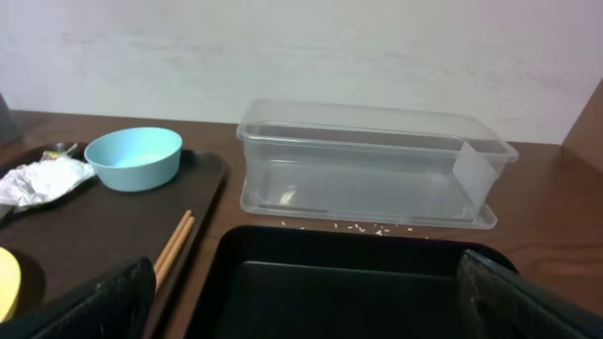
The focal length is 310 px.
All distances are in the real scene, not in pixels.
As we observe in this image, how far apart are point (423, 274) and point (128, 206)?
0.349 meters

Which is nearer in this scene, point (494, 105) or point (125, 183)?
point (125, 183)

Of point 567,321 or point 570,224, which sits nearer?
point 567,321

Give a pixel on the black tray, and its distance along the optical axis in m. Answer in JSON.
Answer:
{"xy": [358, 292], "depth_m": 0.288}

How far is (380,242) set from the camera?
0.299m

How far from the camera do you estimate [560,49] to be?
0.534m

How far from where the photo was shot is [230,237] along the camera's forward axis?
29.4cm

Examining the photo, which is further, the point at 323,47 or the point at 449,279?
the point at 323,47

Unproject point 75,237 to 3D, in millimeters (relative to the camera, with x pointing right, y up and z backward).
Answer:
(-240, -75, -326)

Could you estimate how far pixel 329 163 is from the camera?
369mm

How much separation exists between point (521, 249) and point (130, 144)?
1.720 ft

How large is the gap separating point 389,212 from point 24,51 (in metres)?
0.702

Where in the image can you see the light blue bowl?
(138,157)

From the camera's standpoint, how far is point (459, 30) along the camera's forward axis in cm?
52.2

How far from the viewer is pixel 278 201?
0.398m

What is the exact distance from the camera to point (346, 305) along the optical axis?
275mm

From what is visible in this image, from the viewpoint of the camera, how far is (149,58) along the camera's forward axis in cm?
56.1

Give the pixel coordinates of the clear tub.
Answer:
(366, 165)

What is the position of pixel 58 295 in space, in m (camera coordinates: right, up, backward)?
(-0.212, -0.112, -0.267)

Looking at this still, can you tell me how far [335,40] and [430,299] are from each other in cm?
43.4
